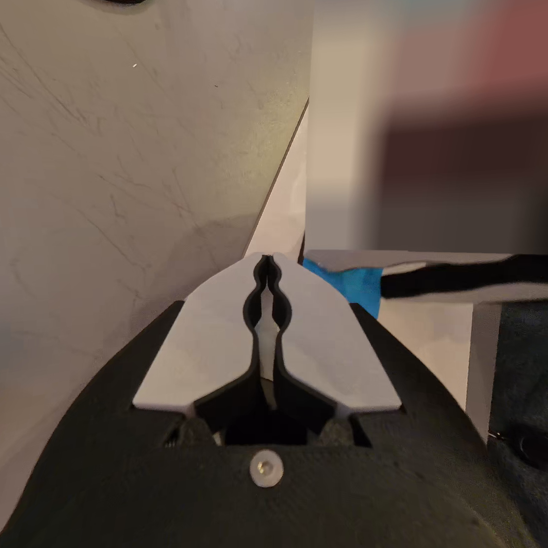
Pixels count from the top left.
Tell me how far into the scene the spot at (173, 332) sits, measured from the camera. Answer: Roughly 8.1 cm.
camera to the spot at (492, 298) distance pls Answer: Roughly 12.9 cm.
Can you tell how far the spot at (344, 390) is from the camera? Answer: Roughly 6.6 cm.
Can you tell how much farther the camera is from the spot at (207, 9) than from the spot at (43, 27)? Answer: Roughly 4.6 cm.
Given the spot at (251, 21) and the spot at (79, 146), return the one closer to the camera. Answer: The spot at (79, 146).
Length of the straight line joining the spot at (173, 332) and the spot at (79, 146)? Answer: Roughly 9.0 cm.
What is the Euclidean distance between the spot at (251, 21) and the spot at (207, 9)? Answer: Roughly 3.0 cm.
